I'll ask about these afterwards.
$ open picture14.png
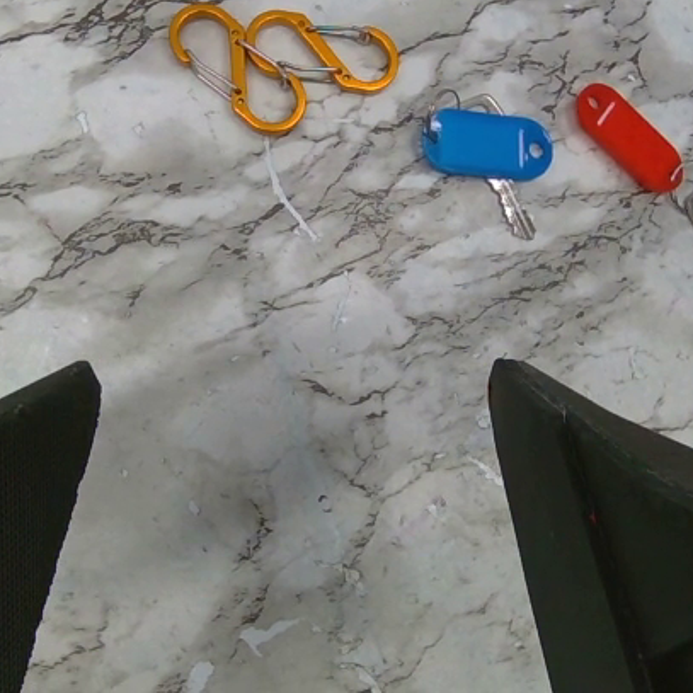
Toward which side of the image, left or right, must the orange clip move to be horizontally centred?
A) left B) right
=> B) right
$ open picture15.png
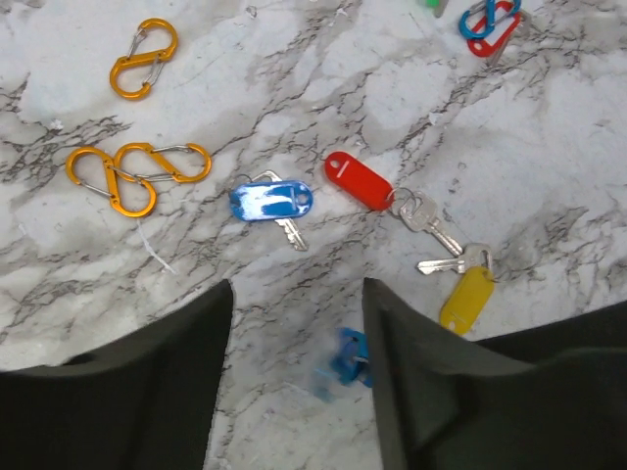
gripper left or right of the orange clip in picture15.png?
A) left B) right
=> B) right
